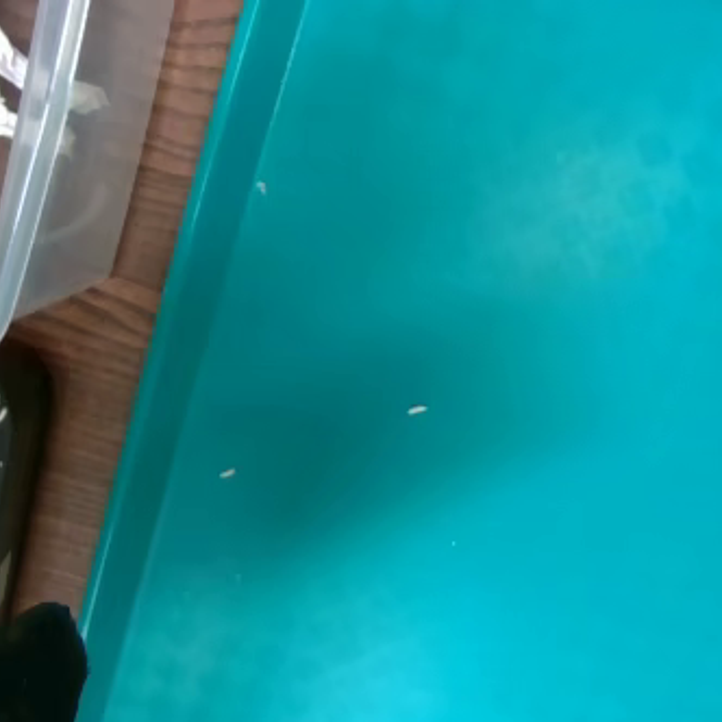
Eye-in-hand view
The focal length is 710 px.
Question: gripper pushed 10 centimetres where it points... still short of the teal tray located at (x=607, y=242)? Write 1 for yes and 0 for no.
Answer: 1

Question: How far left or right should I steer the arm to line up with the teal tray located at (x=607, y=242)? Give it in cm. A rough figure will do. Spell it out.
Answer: right by seven centimetres

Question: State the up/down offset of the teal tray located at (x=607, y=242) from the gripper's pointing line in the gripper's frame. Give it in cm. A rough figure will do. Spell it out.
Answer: up by one centimetre

